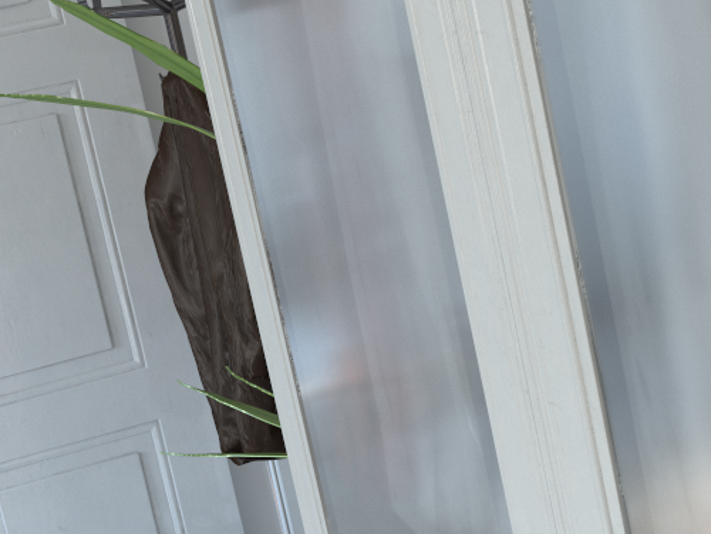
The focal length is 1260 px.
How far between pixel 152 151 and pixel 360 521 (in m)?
1.23

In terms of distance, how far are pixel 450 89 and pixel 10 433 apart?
2057 mm

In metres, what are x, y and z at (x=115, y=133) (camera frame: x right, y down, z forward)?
(-0.49, -0.27, 2.55)

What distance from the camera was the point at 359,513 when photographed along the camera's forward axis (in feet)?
10.8

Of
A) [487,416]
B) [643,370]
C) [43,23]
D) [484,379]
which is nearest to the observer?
[484,379]

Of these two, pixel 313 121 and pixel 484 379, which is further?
pixel 313 121

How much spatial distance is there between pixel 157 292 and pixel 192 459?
1.19ft

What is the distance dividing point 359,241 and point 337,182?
184 millimetres

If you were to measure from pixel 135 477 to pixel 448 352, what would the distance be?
918 millimetres

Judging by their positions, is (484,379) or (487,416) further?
(487,416)

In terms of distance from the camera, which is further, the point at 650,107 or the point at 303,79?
the point at 303,79

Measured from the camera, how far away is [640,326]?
2.86 metres

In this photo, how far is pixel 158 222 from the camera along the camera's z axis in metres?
2.29

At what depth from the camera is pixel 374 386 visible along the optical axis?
129 inches

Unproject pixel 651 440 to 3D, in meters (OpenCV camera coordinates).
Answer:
(0.64, 0.38, 2.81)

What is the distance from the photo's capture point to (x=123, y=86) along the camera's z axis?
255cm

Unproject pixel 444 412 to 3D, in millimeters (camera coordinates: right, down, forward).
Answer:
(216, 357, 3132)

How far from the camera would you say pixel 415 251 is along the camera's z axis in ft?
10.6

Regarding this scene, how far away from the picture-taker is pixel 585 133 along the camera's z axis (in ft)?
9.75

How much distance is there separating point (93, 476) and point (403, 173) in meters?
1.16

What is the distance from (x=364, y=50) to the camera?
10.8ft

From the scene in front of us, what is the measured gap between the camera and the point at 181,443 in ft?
8.60

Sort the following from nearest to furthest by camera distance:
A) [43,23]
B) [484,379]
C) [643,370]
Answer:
[484,379]
[43,23]
[643,370]
